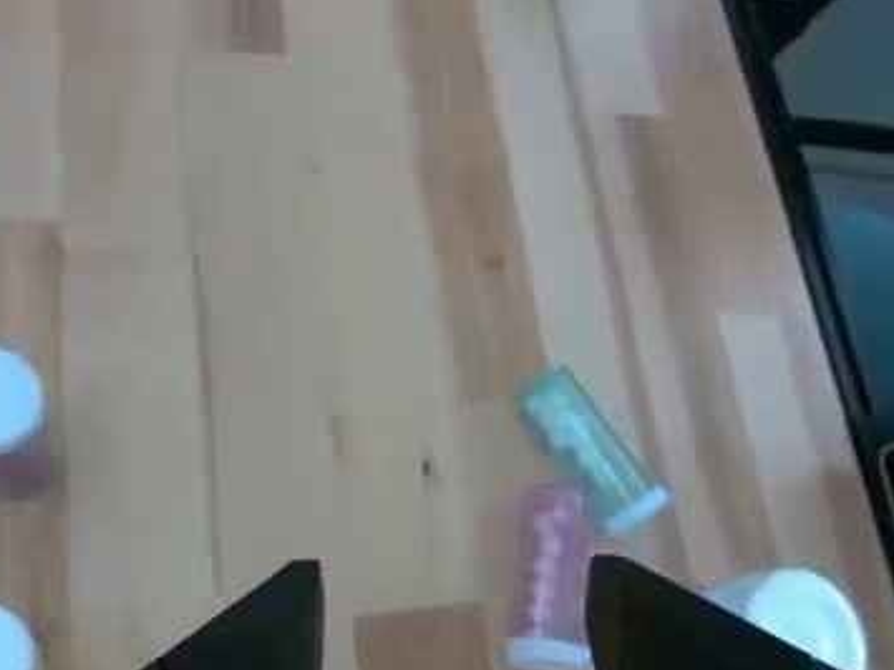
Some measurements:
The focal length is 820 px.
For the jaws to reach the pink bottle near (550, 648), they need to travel 4.4 centimetres right, 9.2 centimetres down and 12.7 centimetres forward.
